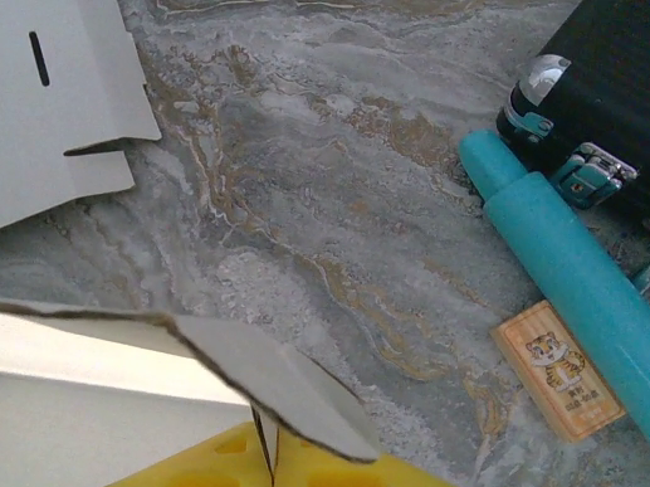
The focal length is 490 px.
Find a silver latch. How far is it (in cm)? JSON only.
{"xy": [591, 174], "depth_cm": 21.9}
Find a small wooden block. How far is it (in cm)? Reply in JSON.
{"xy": [563, 384], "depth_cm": 22.5}
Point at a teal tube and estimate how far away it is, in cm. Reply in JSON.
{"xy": [600, 306], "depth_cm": 21.6}
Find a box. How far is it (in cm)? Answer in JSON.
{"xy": [3, 82], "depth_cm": 28.3}
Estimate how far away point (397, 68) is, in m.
0.29
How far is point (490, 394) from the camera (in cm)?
24.1
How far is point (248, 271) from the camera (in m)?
0.27
